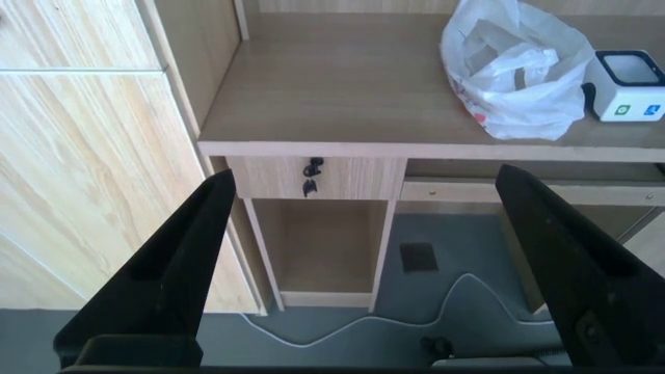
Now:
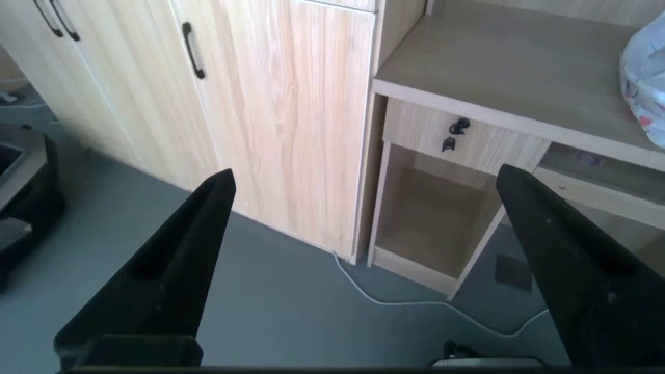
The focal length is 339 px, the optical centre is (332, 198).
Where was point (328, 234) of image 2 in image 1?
[225, 300]
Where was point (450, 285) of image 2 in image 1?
[367, 298]
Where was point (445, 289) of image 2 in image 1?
[363, 303]
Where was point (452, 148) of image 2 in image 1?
[314, 189]
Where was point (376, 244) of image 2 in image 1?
[280, 289]
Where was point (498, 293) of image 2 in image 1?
[411, 285]
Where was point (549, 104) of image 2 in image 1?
[393, 119]
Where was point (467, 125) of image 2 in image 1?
[321, 162]
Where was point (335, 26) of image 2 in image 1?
[119, 95]
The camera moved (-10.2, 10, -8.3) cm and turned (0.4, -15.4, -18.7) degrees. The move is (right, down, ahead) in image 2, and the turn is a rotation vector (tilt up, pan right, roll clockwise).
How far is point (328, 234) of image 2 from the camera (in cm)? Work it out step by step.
Match in image 1: (225, 300)
Lens distortion: small
With the camera's turn undone = (225, 300) rotated by (-0.4, 15.4, 18.7) degrees = (292, 273)
Disparity in y = 273 - 234 = 39 px
Pixels from centre = 273 - 198 = 75 px
Depth = (focal length * move down - pixels from centre * move ahead) / disparity = (339 * 10 - 75 * (-8.3)) / 39 = (3390 - (-622.5)) / 39 = 4012.5 / 39 = 102.9 cm
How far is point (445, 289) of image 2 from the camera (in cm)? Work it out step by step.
Match in image 1: (363, 303)
Lens distortion: small
With the camera's turn undone = (363, 303) rotated by (-0.4, 15.4, 18.7) degrees = (419, 331)
Disparity in y = 331 - 289 = 42 px
Pixels from centre = 331 - 198 = 133 px
Depth = (focal length * move down - pixels from centre * move ahead) / disparity = (339 * 10 - 133 * (-8.3)) / 42 = (3390 - (-1103.9)) / 42 = 4493.9 / 42 = 107.0 cm
